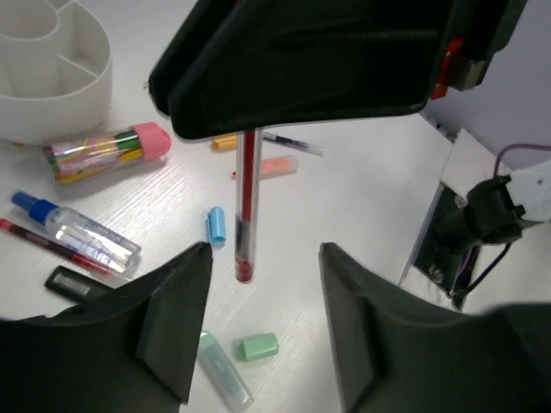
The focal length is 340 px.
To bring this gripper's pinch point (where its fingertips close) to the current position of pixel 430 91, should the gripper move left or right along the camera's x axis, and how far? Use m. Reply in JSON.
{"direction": "right", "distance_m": 0.054}

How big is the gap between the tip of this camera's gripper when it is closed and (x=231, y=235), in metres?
0.273

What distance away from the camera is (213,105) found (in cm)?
9.0

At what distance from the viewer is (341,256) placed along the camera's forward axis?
0.120 metres

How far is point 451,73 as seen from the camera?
107 millimetres

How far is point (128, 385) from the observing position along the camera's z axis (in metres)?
0.072

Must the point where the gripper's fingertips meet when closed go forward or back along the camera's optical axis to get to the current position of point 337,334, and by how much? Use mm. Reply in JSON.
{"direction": "back", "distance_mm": 41}

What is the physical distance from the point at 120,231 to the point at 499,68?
2.296 feet

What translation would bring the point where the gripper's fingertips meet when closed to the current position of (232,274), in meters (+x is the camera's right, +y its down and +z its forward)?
(-0.048, 0.058, 0.247)

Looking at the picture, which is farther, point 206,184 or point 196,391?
point 206,184

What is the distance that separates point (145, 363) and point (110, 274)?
300mm

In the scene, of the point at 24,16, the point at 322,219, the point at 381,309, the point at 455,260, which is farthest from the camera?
the point at 455,260

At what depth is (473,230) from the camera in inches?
19.63

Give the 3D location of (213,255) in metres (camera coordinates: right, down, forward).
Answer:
(-0.075, 0.052, 0.398)

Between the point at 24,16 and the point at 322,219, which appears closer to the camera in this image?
the point at 24,16

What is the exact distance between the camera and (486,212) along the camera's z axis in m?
0.459

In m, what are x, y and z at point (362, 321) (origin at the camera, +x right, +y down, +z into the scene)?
(0.019, 0.025, 0.076)

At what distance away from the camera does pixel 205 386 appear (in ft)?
1.112

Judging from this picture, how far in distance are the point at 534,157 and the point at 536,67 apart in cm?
19.2

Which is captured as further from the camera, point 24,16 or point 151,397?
point 24,16

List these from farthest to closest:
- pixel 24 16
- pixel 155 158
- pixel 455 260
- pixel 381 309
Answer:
pixel 455 260
pixel 155 158
pixel 24 16
pixel 381 309

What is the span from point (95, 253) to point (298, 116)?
12.24 inches

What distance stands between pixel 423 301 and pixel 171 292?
68mm

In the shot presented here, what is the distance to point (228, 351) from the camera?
0.360m

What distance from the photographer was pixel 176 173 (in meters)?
0.421

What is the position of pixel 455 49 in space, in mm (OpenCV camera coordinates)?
(55, -50, 104)

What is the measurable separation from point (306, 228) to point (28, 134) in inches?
13.10
